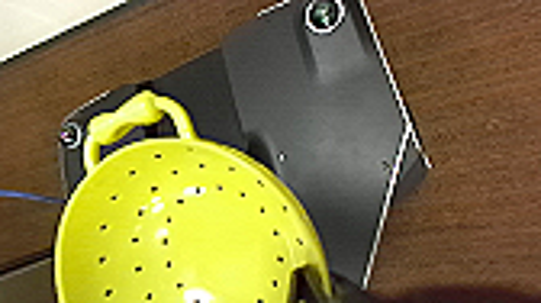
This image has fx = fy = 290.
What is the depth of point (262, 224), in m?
0.148
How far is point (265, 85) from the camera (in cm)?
45.2
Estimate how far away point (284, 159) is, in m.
0.431
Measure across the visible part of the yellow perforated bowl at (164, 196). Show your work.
Physical size ≈ 10.2 cm
Opposite edges: (72, 196), (291, 196)
Size in the image = 291 − 72 = 219 px
